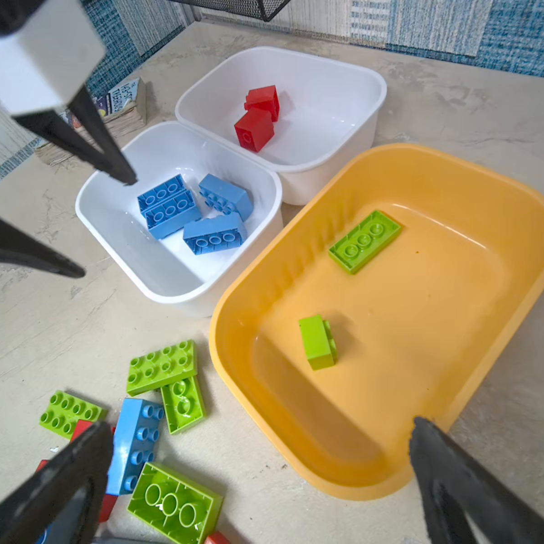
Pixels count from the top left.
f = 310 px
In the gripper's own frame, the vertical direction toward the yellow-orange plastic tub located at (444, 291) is down.
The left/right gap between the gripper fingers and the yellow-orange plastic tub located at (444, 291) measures 16 cm right.
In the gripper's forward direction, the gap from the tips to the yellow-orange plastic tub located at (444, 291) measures 16 cm.
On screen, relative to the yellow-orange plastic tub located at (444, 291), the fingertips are lower.
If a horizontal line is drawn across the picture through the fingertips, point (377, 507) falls below it.
